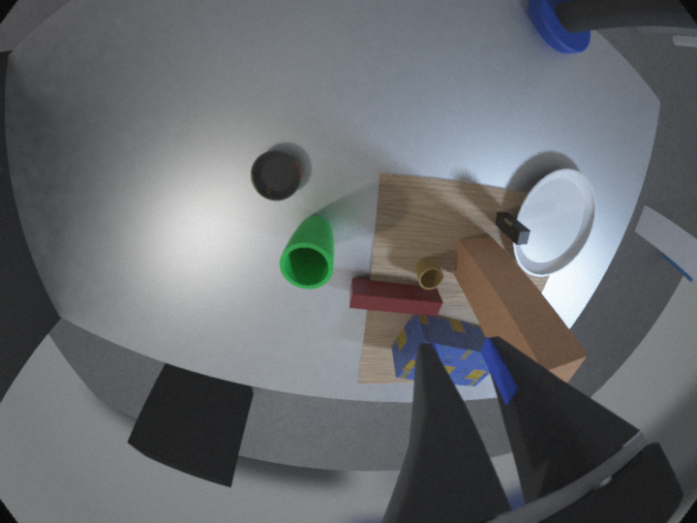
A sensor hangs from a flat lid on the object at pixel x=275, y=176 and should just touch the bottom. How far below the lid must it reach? 0.9 cm
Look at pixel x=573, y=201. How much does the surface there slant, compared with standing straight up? 90°
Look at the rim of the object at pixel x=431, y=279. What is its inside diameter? 2.7 cm
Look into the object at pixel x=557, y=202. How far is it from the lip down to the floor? 1.3 cm
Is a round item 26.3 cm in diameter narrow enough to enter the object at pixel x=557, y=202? no
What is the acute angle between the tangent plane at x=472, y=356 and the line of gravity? 89°
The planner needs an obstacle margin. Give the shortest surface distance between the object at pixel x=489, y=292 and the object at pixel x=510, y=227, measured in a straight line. 1.7 cm
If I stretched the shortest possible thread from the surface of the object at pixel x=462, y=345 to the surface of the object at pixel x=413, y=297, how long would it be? 1.7 cm
